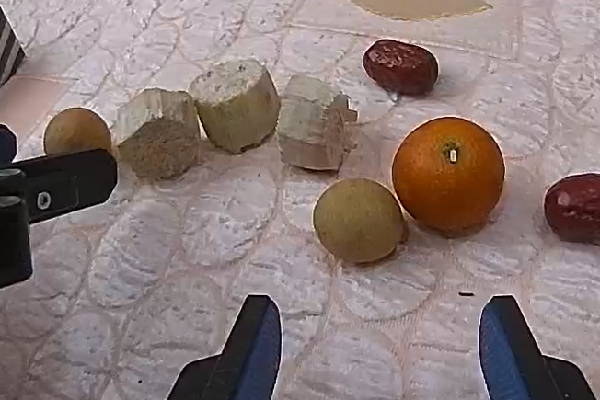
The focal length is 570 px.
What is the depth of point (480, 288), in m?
0.157
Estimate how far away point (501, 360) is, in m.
0.101
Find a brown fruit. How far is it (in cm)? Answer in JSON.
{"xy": [360, 219], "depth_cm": 15.7}
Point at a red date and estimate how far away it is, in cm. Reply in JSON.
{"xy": [589, 206], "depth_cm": 15.4}
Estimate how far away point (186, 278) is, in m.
0.169
